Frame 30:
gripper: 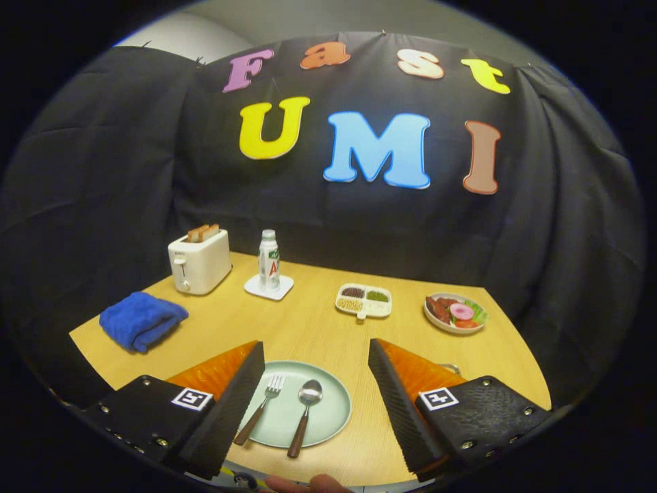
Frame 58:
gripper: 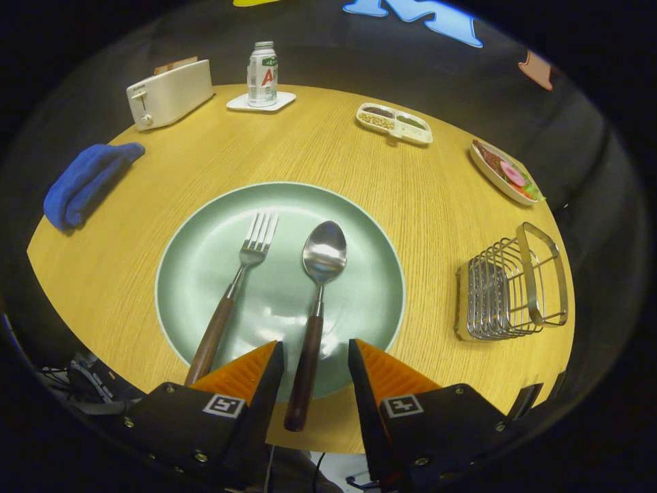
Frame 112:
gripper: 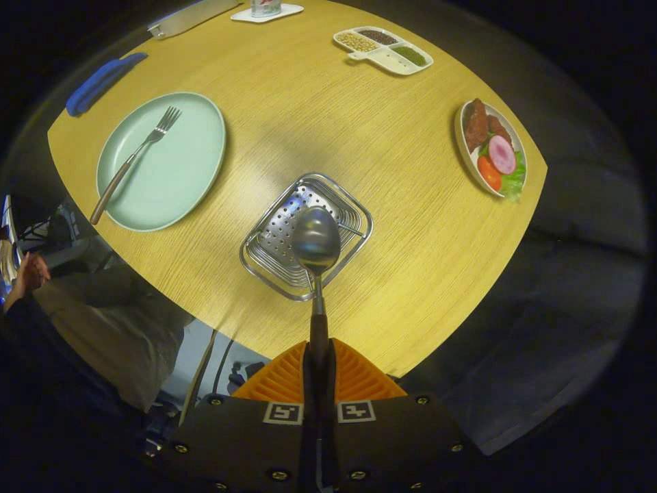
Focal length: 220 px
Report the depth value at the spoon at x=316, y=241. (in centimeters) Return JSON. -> {"result_cm": 17.7}
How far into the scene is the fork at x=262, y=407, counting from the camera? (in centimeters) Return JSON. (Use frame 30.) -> {"result_cm": 24.2}
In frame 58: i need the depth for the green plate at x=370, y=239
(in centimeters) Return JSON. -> {"result_cm": 21.0}
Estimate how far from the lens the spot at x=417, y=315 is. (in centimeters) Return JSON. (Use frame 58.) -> {"result_cm": 18.7}
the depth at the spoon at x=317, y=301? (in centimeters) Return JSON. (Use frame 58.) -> {"result_cm": 17.3}
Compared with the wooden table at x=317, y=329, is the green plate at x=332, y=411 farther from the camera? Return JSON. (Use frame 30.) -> {"result": false}
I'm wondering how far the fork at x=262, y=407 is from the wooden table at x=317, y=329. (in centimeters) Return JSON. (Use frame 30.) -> {"result_cm": 26.0}
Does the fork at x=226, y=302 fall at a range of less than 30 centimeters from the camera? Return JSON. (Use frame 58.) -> {"result": true}
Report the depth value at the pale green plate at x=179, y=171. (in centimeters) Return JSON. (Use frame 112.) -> {"result_cm": 23.0}
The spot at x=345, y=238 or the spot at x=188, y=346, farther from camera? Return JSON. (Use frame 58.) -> {"result": "spot at x=345, y=238"}
